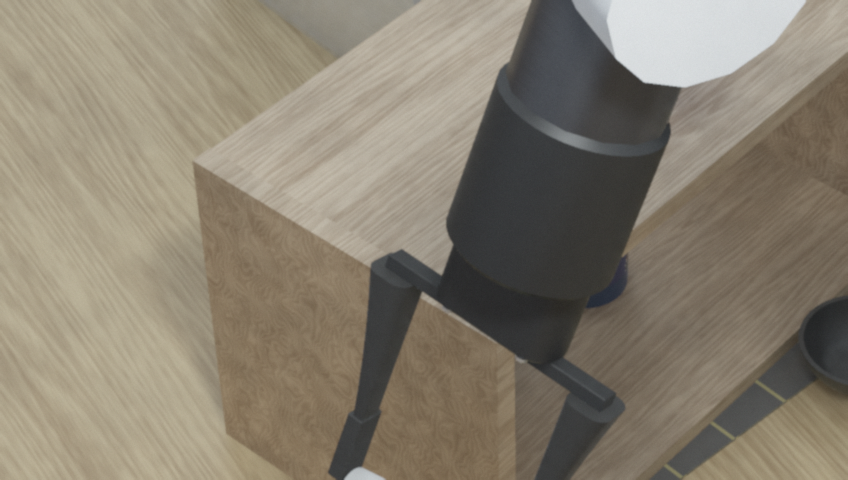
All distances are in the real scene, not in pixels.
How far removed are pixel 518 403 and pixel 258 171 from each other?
25.0 centimetres

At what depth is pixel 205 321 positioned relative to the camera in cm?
158.5

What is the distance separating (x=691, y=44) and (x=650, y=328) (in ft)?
2.465

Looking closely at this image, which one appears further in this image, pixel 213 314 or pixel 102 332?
pixel 102 332

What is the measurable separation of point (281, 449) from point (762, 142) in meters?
0.410

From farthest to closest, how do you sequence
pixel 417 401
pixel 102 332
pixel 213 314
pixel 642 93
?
1. pixel 102 332
2. pixel 213 314
3. pixel 417 401
4. pixel 642 93

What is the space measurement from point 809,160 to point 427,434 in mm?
417

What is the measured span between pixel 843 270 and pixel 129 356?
17.91 inches

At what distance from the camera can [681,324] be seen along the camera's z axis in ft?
5.089

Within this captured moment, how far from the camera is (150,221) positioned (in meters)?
1.657

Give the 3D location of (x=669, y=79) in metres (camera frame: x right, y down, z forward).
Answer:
(0.080, -0.053, 0.816)

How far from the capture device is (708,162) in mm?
1351

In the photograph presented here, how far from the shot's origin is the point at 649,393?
1.509m

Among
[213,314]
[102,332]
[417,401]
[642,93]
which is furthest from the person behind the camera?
[102,332]

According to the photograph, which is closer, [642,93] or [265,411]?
[642,93]

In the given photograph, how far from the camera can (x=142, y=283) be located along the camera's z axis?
161.3cm

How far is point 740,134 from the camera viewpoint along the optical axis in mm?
1367

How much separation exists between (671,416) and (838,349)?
124mm

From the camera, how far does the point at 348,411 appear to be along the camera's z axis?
1.395 metres

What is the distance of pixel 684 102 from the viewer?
1389 millimetres

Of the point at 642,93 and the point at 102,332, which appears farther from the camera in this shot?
the point at 102,332

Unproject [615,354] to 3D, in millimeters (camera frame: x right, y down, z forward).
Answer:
(118, 70, 1534)

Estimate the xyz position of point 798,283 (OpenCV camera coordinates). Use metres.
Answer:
(0.237, 0.027, 1.575)
